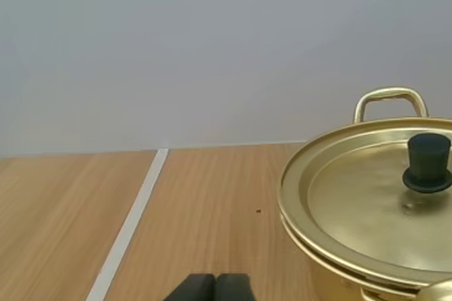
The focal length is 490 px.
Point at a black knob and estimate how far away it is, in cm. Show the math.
Location: (428, 176)
Edge pixels: (428, 133), (428, 192)
Apparent size = 192 − 133 = 59 px
Real size ≈ 3.2 cm
Distance = focal length × real size ÷ apparent size = 490 × 3.2 ÷ 59 = 26.6 cm
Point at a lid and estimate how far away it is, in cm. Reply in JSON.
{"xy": [406, 201], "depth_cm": 26.0}
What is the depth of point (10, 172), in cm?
48.0
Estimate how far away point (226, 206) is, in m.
0.400
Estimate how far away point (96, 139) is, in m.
0.497
